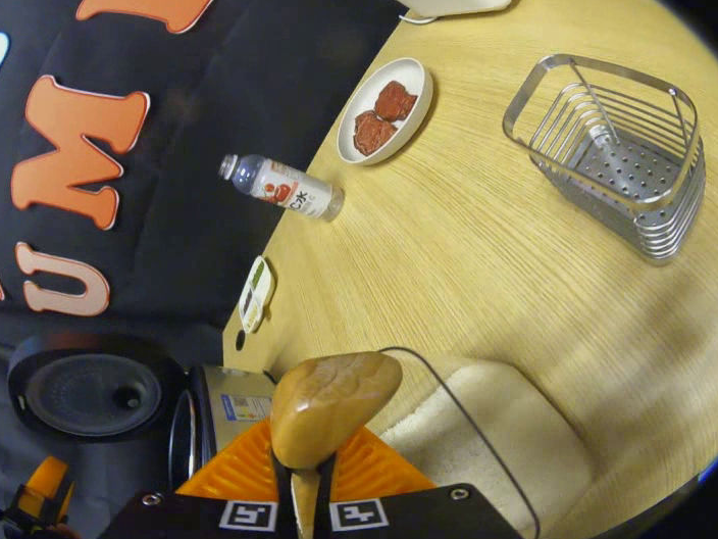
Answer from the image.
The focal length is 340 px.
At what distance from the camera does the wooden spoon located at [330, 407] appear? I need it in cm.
8.5cm.

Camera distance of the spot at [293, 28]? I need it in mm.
458mm.

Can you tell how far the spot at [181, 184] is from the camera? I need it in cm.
59.9cm.

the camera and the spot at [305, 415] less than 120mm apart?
Yes.

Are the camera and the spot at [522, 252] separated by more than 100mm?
Yes.

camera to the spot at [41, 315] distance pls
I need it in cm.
60.8cm.

